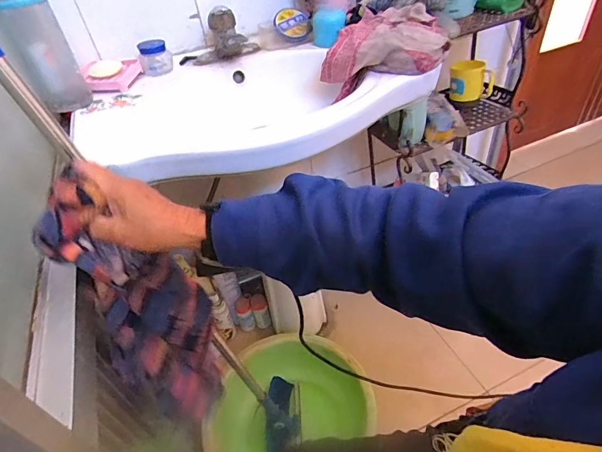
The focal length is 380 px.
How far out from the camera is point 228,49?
72.7 cm

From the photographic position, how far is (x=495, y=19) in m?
0.811

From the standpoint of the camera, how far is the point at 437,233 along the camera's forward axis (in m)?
0.302

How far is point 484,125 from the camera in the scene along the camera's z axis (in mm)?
940

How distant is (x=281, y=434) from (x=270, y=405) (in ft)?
0.199

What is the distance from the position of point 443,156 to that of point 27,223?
1035 millimetres

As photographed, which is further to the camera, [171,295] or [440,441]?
[171,295]

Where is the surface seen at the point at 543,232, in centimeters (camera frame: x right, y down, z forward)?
(15.7, 0.5, 24.9)

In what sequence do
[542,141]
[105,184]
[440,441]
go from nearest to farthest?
1. [440,441]
2. [105,184]
3. [542,141]

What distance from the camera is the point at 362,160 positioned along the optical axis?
3.768 feet

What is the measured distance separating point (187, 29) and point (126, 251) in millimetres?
572

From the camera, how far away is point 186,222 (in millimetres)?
383

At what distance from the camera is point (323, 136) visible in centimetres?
51.9

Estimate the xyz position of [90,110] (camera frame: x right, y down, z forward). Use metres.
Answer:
(-0.342, -0.188, 0.625)

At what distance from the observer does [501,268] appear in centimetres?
27.1

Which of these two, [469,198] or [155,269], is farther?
[155,269]

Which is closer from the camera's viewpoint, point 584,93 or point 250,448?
point 250,448

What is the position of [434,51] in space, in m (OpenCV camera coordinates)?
(0.204, -0.266, 0.587)

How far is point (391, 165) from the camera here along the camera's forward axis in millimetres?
1179

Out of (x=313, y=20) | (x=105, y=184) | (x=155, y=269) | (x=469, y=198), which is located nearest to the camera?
(x=469, y=198)

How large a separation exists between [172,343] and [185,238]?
0.626ft

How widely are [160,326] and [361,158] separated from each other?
2.701ft

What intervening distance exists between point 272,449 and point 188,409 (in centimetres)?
29.3
